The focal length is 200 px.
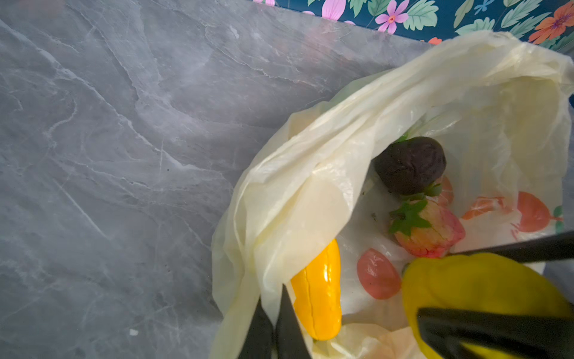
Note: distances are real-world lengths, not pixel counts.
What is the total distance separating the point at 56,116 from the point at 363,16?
1.563ft

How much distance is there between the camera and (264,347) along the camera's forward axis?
2.44 inches

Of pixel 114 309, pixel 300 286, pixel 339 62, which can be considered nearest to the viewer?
pixel 300 286

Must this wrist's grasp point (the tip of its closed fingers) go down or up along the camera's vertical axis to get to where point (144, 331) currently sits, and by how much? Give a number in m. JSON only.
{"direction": "down", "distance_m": 0.047}

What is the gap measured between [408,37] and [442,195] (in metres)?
0.37

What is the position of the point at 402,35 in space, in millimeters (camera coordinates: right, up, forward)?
(262, 283, 416)

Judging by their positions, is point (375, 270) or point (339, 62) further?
point (339, 62)

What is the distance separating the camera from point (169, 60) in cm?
23.3

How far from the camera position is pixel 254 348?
0.201ft

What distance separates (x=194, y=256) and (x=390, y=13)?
1.652ft

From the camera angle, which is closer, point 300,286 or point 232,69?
point 300,286

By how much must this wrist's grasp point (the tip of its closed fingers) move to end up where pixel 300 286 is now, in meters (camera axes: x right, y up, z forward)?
(0.015, -0.007, 0.025)

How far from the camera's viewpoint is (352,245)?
0.20 metres

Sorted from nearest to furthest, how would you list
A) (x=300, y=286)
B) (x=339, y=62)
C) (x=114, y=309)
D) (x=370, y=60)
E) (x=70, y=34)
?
1. (x=300, y=286)
2. (x=114, y=309)
3. (x=70, y=34)
4. (x=339, y=62)
5. (x=370, y=60)

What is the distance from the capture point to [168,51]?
0.24m

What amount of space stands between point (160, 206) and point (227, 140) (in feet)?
0.28

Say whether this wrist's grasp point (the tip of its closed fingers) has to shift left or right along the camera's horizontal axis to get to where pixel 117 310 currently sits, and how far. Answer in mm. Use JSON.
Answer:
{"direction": "left", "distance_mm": 111}

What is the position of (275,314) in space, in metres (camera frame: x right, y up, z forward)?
(0.000, -0.047, 0.076)

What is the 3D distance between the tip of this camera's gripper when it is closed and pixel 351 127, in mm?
88

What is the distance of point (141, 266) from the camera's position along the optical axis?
15.4 centimetres

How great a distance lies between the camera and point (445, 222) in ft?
0.56

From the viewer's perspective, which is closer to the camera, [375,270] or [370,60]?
[375,270]

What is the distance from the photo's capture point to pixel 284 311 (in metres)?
0.07

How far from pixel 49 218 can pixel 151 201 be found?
6.9 cm

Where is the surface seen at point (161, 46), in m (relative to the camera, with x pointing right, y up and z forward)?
(-0.136, 0.150, 0.238)

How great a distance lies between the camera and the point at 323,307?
121 millimetres

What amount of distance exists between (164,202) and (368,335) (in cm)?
20.0
